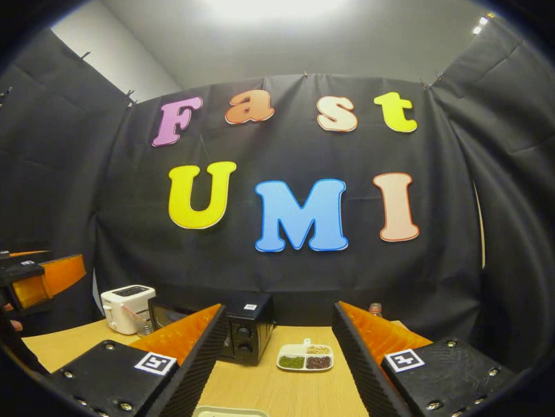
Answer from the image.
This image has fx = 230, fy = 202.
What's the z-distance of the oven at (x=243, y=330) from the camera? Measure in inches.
I'd estimate 18.0 in.
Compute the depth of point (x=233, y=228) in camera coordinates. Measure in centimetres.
It's 84.6 cm away.
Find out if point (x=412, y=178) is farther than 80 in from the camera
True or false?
False
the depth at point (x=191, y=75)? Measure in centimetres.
I'd say 226.6 cm.
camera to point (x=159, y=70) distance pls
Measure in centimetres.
Its depth is about 200.3 cm.
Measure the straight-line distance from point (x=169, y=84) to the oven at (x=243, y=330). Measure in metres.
About 3.188 m.
